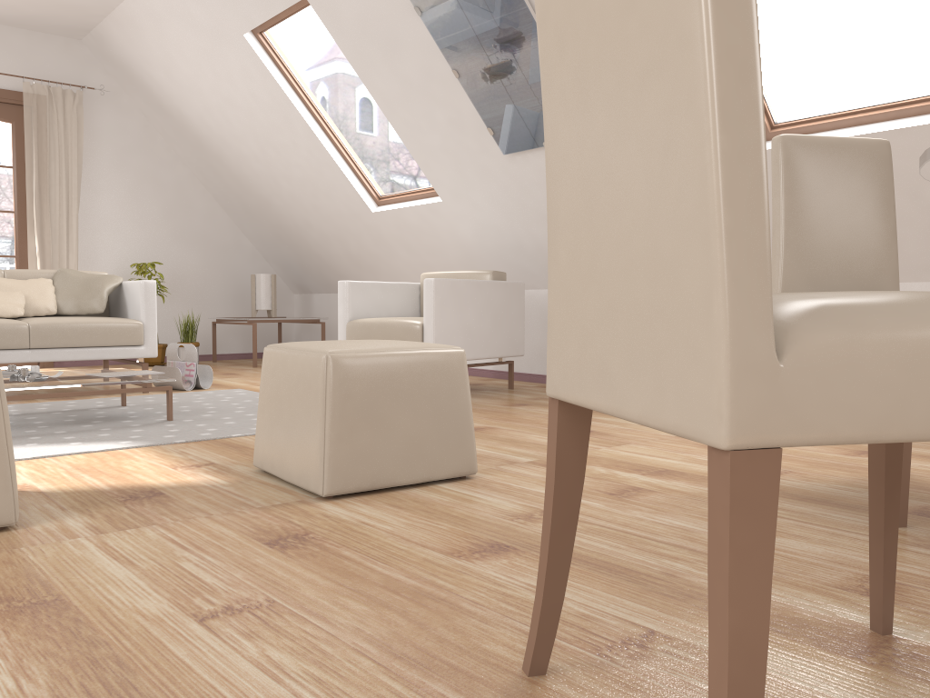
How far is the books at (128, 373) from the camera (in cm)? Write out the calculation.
Endpoints: (85, 374), (161, 373)
True size ≈ 33.8 cm
Size in pixels = √((161 − 85)² + (374 − 373)²) = 76 px
Focal length ≈ 810 px
Distance from the camera = focal length × true size ÷ size in pixels = 810 × 33.8 ÷ 76 = 360.2 cm
